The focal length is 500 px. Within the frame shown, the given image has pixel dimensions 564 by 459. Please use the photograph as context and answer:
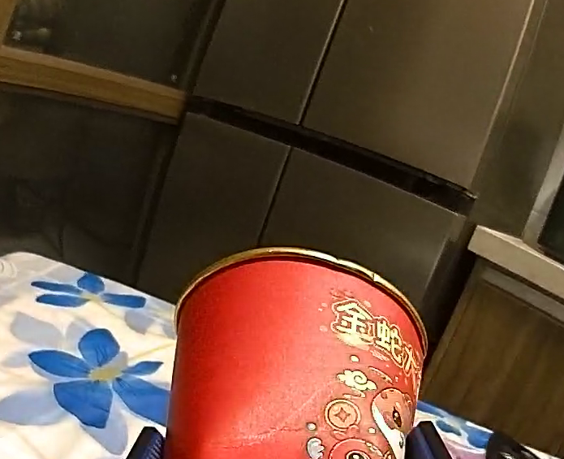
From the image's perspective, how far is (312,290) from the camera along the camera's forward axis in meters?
0.13

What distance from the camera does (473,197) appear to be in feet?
2.71

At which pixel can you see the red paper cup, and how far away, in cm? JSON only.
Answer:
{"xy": [290, 439], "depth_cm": 9.4}

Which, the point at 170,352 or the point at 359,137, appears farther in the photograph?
the point at 359,137

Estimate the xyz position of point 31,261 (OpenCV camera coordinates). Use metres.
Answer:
(-0.245, 0.024, 0.441)

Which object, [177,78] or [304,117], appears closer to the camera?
[304,117]

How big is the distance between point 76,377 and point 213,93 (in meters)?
0.95

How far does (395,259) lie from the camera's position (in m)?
0.85

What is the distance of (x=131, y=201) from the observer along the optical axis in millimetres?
1277

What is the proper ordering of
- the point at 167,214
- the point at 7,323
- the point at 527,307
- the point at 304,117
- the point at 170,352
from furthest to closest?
the point at 167,214 > the point at 304,117 > the point at 527,307 > the point at 170,352 > the point at 7,323

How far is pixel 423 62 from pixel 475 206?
0.28m

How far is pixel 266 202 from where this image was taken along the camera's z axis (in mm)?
1015

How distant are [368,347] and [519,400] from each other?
2.846 ft

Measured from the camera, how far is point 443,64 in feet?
2.64

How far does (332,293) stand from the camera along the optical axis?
12.6 centimetres

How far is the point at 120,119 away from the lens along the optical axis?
1150mm

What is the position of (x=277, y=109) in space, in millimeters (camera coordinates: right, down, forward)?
(-10, -251, 1011)

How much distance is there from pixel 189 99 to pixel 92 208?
0.36m
